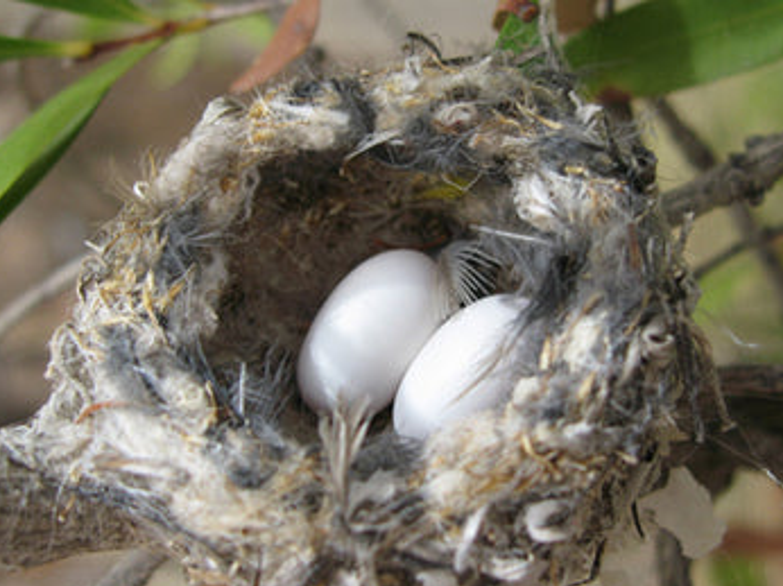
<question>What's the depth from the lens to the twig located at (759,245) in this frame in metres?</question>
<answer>0.101 m, roughly.</answer>
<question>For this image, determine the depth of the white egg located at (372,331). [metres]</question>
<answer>0.078 m or so.</answer>
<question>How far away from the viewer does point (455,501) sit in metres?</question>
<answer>0.063 m, roughly.</answer>
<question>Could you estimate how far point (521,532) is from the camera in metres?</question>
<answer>Depth: 0.062 m.</answer>
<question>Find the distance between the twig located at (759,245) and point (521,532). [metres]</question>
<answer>~0.049 m</answer>
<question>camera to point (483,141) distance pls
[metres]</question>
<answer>About 0.075 m from the camera.</answer>
